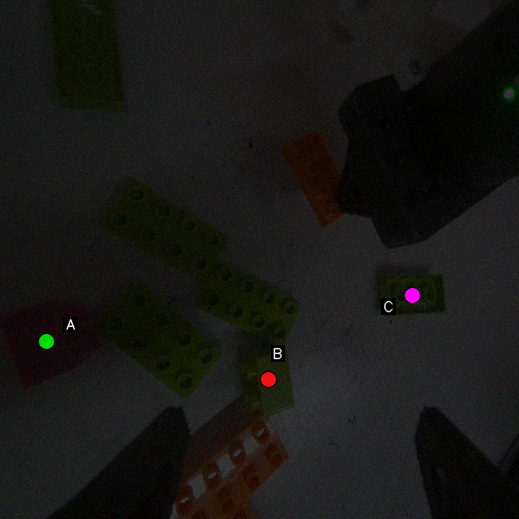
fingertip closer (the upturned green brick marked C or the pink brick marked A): The pink brick.
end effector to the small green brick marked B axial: 2 inches.
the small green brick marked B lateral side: Left.
